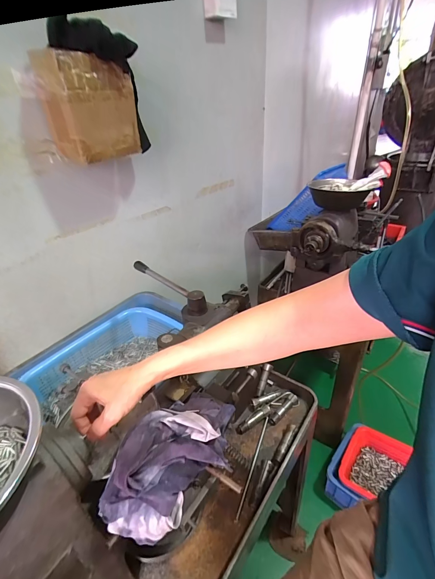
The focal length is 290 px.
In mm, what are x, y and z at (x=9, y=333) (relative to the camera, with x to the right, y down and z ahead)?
(-482, 102, 663)

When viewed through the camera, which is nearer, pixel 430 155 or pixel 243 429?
pixel 243 429

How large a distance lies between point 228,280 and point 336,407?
652 millimetres

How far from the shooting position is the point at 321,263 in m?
0.83

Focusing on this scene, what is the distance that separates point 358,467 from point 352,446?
0.215 ft

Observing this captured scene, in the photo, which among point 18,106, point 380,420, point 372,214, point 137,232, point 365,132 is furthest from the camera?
point 365,132

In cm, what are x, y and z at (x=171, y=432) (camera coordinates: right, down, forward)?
(-5.4, 16.8, 33.6)

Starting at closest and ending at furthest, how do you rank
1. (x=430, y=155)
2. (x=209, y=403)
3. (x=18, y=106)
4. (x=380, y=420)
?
(x=209, y=403) → (x=18, y=106) → (x=380, y=420) → (x=430, y=155)

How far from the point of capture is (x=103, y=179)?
0.71 meters

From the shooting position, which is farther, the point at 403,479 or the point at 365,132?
the point at 365,132

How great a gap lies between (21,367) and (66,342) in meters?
0.10

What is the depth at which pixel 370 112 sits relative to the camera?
2.06m

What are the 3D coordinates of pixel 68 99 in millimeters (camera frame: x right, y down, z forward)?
(-269, -344, 516)

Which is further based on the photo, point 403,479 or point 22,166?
point 22,166

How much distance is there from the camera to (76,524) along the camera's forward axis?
30.7 centimetres

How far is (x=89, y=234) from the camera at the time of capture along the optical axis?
73.1cm

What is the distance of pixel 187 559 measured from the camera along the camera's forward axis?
429 mm

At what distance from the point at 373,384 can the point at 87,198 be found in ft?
3.95

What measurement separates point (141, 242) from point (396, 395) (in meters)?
1.13

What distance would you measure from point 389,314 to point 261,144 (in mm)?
1367

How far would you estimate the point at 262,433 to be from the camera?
0.58 metres

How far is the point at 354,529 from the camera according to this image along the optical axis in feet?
1.00

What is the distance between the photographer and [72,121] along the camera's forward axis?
53.9 cm
